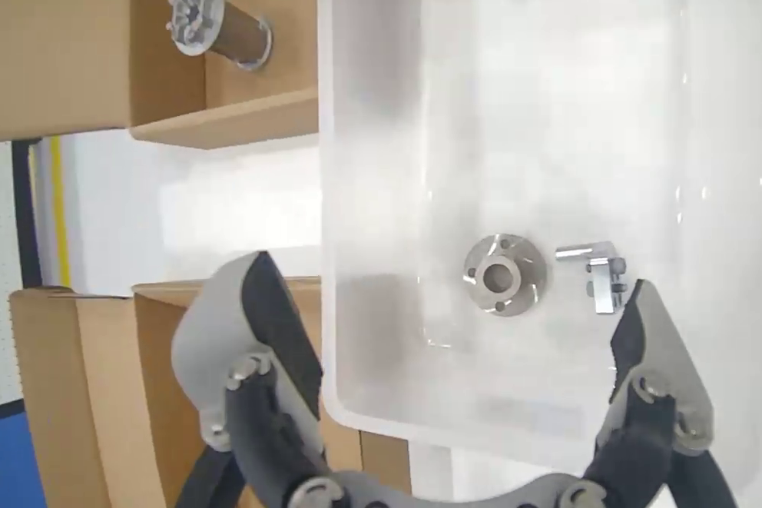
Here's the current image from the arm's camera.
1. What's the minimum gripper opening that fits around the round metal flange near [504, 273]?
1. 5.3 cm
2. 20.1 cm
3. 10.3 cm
1
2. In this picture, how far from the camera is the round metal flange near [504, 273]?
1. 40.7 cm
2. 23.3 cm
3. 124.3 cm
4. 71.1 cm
2
